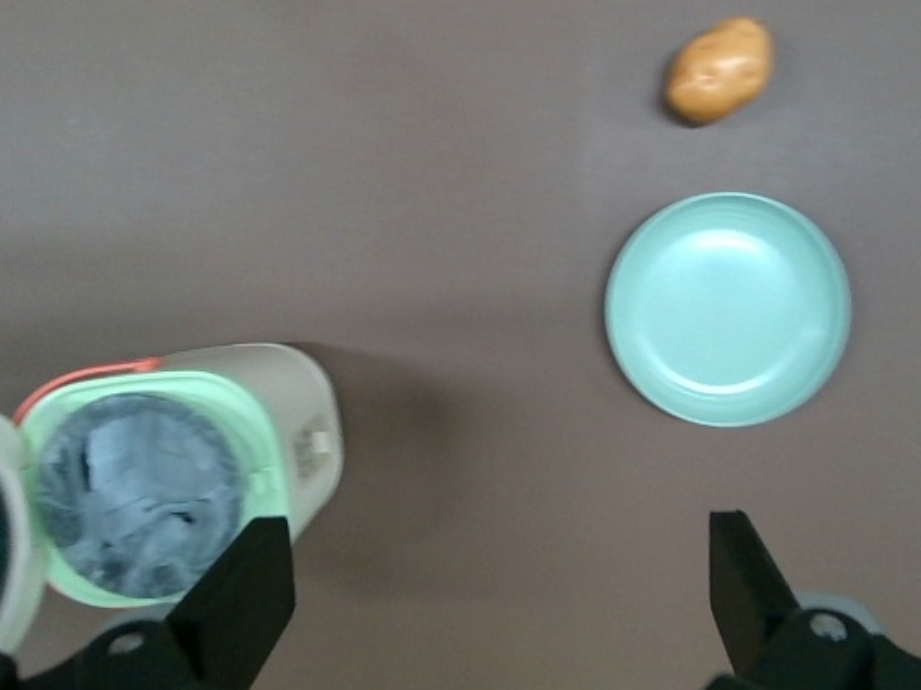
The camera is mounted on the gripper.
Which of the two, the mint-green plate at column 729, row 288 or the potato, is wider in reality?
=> mint-green plate
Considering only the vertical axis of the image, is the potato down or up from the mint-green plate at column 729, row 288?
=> up
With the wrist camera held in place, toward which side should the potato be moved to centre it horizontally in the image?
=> left
